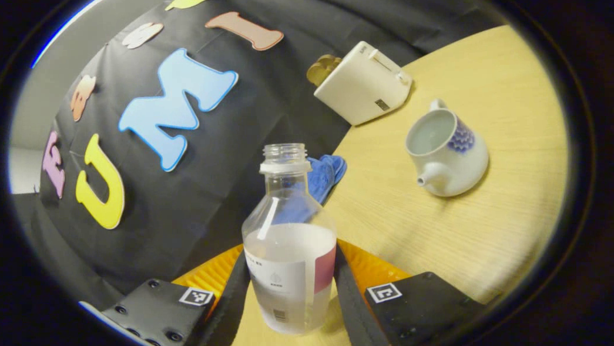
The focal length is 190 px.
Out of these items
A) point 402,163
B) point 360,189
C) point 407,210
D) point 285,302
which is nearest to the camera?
point 285,302

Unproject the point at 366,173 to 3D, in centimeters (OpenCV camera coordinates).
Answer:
(12.4, 0.3, 37.4)

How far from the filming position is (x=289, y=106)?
524mm

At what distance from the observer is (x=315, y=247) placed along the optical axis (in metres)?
0.10

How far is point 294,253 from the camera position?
98 millimetres

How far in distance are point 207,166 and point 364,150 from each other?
427 millimetres

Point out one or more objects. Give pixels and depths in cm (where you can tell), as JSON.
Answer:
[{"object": "matt plastic toaster", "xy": [362, 83], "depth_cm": 33.5}, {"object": "glazed ceramic teapot", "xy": [446, 152], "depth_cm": 12.7}, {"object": "smooth wood-grain table", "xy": [496, 229]}]

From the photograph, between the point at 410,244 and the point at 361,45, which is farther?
the point at 361,45

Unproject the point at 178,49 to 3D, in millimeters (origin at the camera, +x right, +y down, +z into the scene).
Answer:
(-434, -485, 400)

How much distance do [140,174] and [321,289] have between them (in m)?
0.63

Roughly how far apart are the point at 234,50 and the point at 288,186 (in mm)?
618

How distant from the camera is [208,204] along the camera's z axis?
492mm

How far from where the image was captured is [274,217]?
10.7cm

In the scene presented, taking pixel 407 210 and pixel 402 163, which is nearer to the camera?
pixel 407 210

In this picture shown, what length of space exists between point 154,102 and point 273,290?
64.3 centimetres

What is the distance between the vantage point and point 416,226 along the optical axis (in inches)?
7.41

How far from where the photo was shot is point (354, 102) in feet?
1.37

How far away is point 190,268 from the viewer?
0.50 meters
